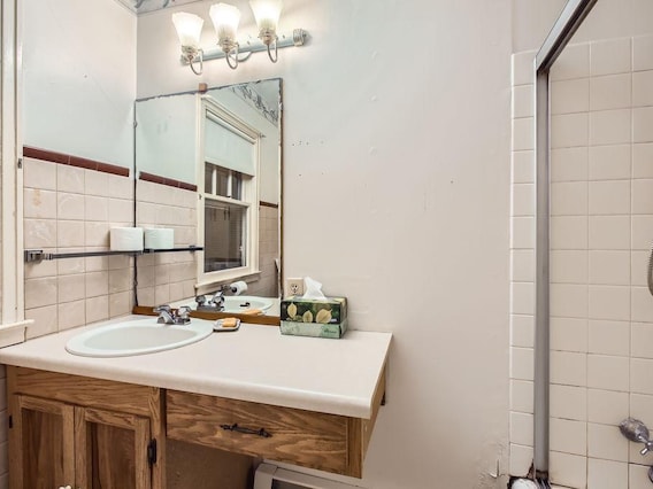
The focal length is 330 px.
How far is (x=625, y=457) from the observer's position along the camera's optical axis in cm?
109

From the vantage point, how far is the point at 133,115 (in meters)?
1.57

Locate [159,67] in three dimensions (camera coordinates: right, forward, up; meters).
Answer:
(-0.78, 1.54, 0.83)

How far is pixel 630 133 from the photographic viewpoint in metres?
1.07

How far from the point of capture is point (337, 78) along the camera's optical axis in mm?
1322

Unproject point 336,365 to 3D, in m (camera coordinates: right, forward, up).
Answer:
(0.03, 0.95, -0.35)

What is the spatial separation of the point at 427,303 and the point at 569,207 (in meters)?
0.57

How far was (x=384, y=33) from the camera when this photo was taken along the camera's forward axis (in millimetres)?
1272

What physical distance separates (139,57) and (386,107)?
3.95 feet

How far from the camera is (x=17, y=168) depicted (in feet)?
3.53

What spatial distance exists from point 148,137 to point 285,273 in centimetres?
93

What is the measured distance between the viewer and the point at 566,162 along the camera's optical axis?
3.70 ft

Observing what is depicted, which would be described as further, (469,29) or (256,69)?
(256,69)

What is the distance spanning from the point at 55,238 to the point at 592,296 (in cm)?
188

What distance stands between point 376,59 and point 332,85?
190 mm

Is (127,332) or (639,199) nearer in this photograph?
(639,199)

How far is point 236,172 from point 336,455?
1094mm

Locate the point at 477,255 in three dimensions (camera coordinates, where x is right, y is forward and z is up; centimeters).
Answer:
(54, 120, -4)

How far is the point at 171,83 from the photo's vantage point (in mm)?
1527

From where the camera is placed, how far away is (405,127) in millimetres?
1260
